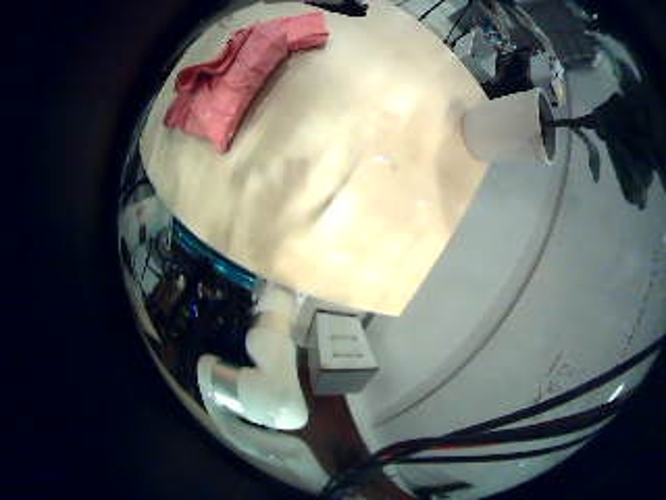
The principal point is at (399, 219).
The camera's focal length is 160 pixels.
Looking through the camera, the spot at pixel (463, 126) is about 37.0 cm away.
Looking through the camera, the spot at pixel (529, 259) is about 57.2 cm away.
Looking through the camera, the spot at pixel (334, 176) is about 27.8 cm away.
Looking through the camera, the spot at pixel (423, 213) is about 38.8 cm away.
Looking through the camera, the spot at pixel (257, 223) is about 23.2 cm away.
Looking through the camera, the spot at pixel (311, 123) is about 23.4 cm away.
